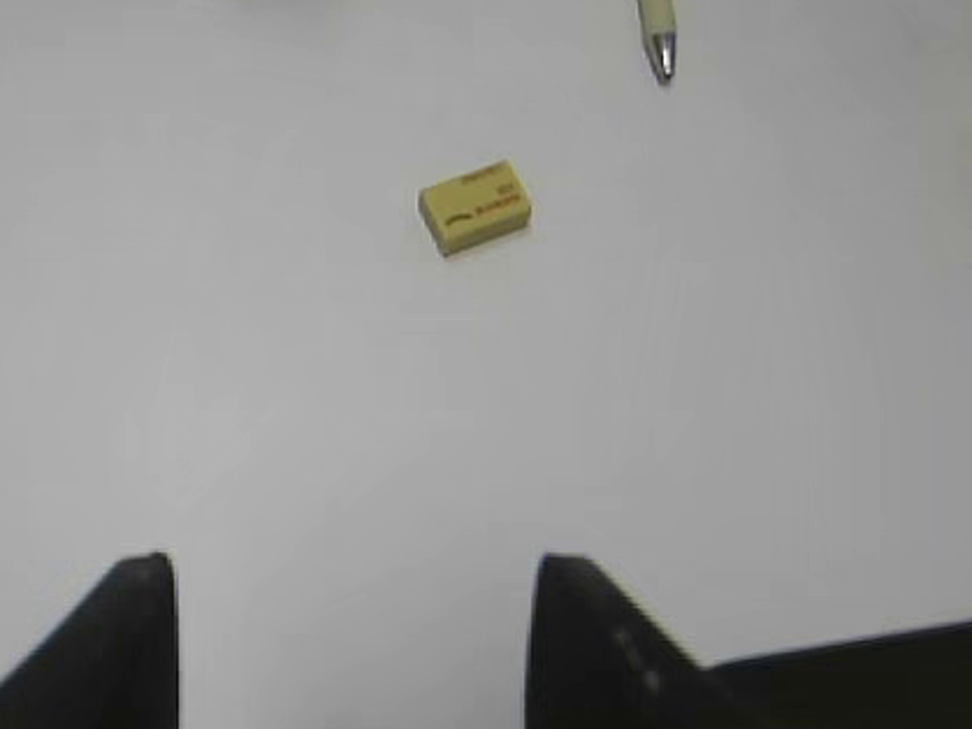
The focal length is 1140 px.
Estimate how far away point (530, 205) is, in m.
0.37
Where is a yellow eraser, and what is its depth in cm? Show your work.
Pixel: (472, 210)
Edges: (430, 224), (524, 189)
Apparent size = √((524 − 430)² + (224 − 189)²) = 100 px
Physical size ≈ 3.3 cm
Distance = focal length × physical size ÷ apparent size = 1140 × 3.3 ÷ 100 = 37.6 cm
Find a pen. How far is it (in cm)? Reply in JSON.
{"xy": [662, 8], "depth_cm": 41.0}
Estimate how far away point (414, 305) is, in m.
0.37
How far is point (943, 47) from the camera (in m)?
0.41
